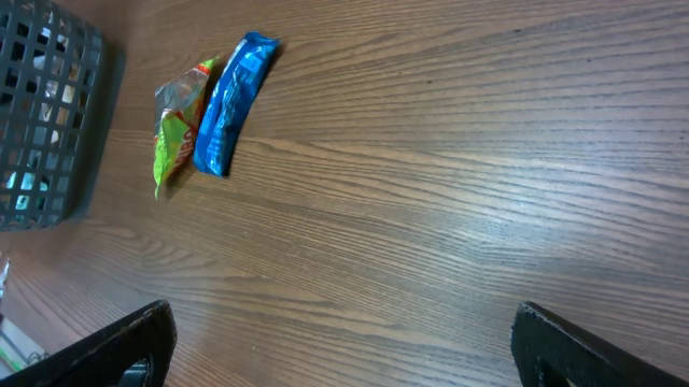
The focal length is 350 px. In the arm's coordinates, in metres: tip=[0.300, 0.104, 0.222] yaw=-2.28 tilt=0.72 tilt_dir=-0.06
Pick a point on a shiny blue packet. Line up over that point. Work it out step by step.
Shiny blue packet: pixel (240, 81)
Spot straight below the gripper: (470, 262)
Gap right in the image ≈ -0.253 m
Gap up in the image ≈ 0.209 m
Image right, in the arm's axes = (cos(yaw), sin(yaw)) = (cos(-2.28), sin(-2.28)) = (-0.651, -0.759)
Image up, in the arm's axes = (-sin(yaw), cos(yaw)) = (0.759, -0.651)
Move = gap right × image right + gap up × image up = -0.253 × (-0.651, -0.759) + 0.209 × (0.759, -0.651) = (0.323, 0.056) m
New position = tip + move = (0.300, 0.104) + (0.323, 0.056) = (0.623, 0.160) m
Length of the move = √(0.323² + 0.056²) = 0.328 m
Lined up before the move (within 0.02 m)? 0.328 ≥ 0.02, so no
